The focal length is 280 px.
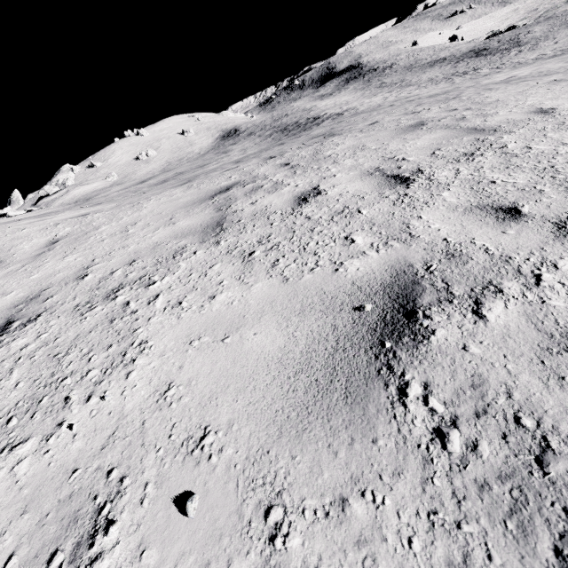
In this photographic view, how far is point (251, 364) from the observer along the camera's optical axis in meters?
1.45

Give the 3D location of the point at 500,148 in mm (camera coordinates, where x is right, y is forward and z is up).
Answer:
(2547, 3348, 1595)

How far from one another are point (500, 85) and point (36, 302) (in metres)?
13.0

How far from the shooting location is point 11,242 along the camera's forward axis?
4754 millimetres

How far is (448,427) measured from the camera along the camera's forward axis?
1.00 metres

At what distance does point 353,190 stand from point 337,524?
3116 millimetres

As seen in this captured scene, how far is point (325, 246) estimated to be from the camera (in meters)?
2.32

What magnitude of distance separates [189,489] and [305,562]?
462mm

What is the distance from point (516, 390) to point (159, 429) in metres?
1.44

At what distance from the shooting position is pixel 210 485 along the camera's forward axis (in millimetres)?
1015

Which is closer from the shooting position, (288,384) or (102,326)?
(288,384)

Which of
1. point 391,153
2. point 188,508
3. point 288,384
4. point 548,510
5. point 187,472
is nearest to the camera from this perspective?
point 548,510

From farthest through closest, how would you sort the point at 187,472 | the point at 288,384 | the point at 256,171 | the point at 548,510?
1. the point at 256,171
2. the point at 288,384
3. the point at 187,472
4. the point at 548,510

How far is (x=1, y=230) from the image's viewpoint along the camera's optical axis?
5297 millimetres

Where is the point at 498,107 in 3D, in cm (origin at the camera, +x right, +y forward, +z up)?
(409, 543, 337)

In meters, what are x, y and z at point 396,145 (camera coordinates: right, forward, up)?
(1.84, 4.66, 2.26)

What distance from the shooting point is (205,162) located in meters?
53.2

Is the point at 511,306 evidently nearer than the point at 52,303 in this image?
Yes

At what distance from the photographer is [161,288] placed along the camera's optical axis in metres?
2.37

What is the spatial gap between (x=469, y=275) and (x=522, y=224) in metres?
0.73

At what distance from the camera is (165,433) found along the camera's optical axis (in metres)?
1.23

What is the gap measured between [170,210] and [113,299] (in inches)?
98.0

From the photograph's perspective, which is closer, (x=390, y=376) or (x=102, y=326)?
(x=390, y=376)
